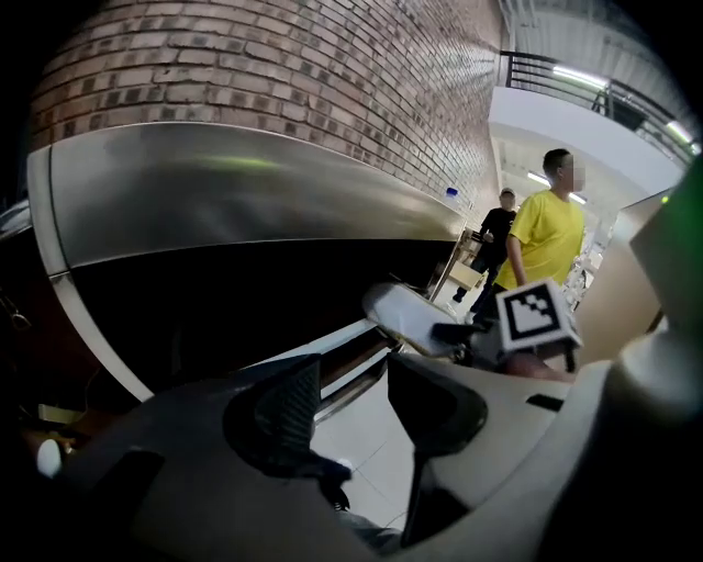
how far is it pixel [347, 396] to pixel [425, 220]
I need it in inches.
37.5

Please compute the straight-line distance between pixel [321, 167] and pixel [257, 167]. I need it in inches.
2.1

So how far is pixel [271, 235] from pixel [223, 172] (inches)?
2.3

